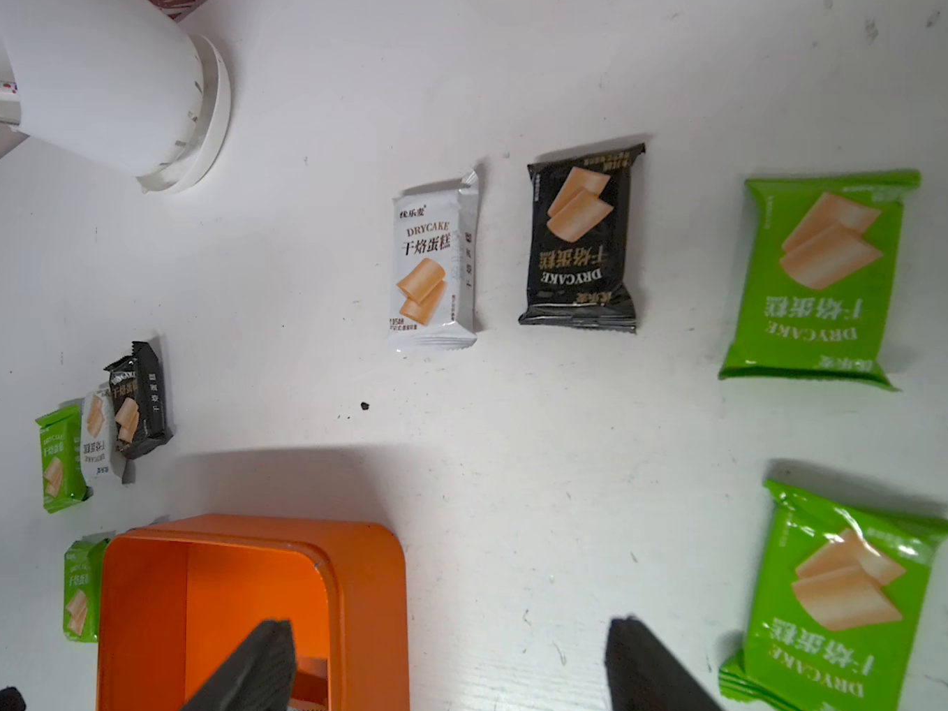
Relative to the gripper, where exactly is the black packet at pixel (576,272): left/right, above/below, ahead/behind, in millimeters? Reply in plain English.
Approximately 58 millimeters right, 32 millimeters up and 148 millimeters forward.
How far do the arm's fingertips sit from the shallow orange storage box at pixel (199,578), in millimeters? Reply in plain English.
Roughly 301 millimeters.
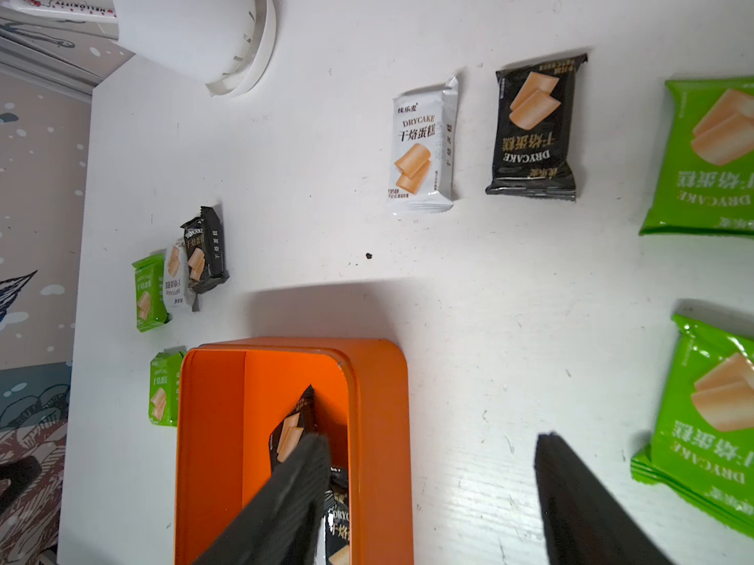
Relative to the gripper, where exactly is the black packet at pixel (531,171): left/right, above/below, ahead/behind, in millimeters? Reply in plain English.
Approximately 59 millimeters right, 39 millimeters up and 138 millimeters forward.
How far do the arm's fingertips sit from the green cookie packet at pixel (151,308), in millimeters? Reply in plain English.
Roughly 447 millimeters.
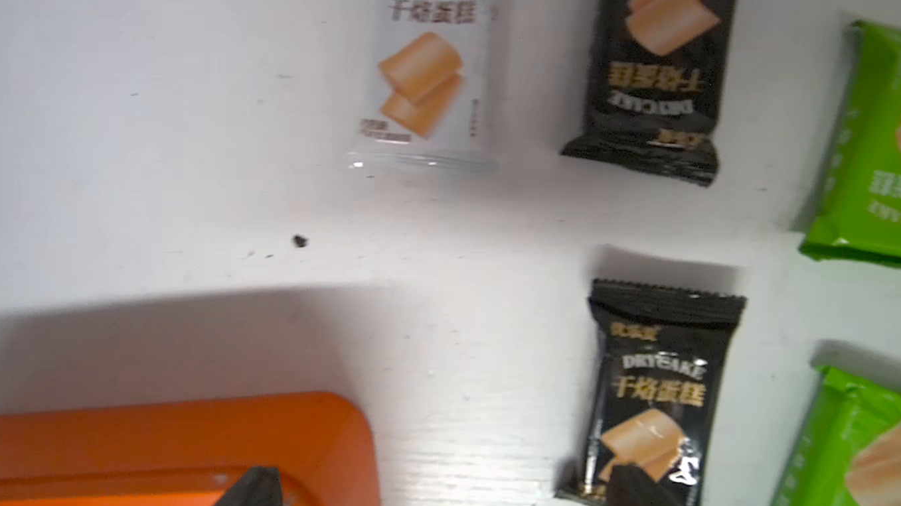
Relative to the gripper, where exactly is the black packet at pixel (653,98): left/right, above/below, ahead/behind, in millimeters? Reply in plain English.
Approximately 71 millimeters right, 59 millimeters up and 92 millimeters forward.
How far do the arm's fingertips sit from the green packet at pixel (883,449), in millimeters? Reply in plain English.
Roughly 165 millimeters.
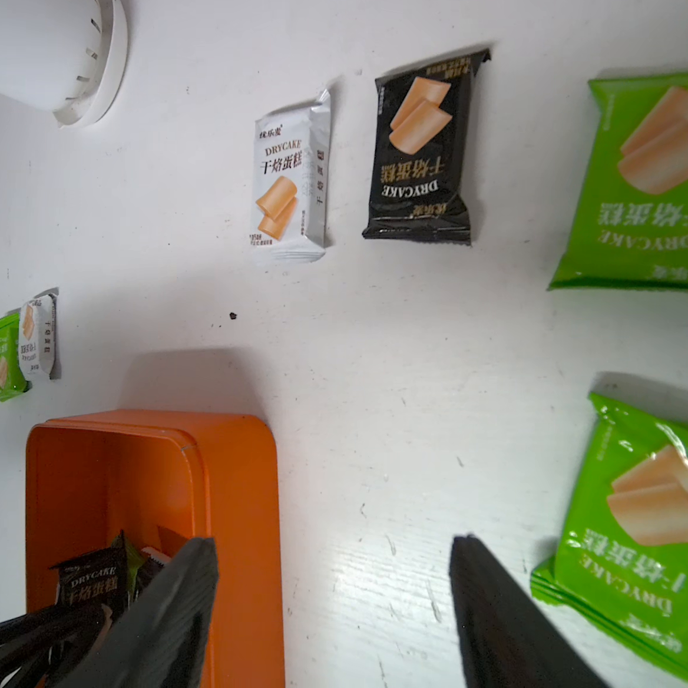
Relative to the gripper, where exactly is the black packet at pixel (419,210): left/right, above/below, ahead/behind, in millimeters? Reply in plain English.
Approximately 40 millimeters right, 53 millimeters up and 121 millimeters forward.
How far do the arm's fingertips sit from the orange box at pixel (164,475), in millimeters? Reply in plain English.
Roughly 234 millimeters.
